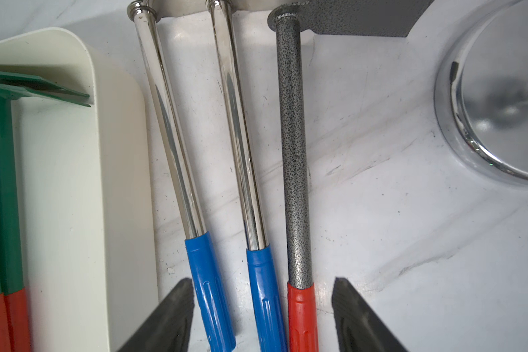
Operator: The distance from the gripper fingertips to the blue grip at pixel (271, 331) is what?
A) 21.6 cm
B) 15.1 cm
C) 30.9 cm
D) 44.1 cm
Robot: B) 15.1 cm
